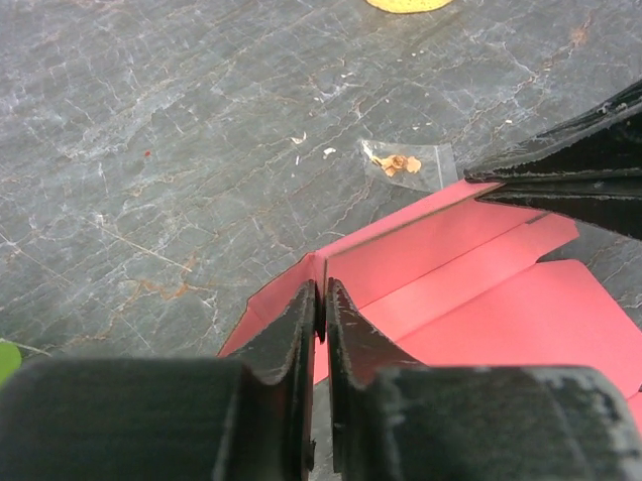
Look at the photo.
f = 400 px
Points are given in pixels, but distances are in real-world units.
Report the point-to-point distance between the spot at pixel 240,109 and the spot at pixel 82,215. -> Taking depth into account, the spot at pixel 240,109 and the spot at pixel 82,215 are 13.4 centimeters apart.
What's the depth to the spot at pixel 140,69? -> From where the picture was taken, the spot at pixel 140,69 is about 32.8 centimeters away.
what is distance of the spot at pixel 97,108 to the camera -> The depth of the spot at pixel 97,108 is 31.1 centimeters.
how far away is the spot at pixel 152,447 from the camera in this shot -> From the viewpoint of this photo, the spot at pixel 152,447 is 3.3 centimeters away.
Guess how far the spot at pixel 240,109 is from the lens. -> In this image, the depth of the spot at pixel 240,109 is roughly 30.0 centimeters.
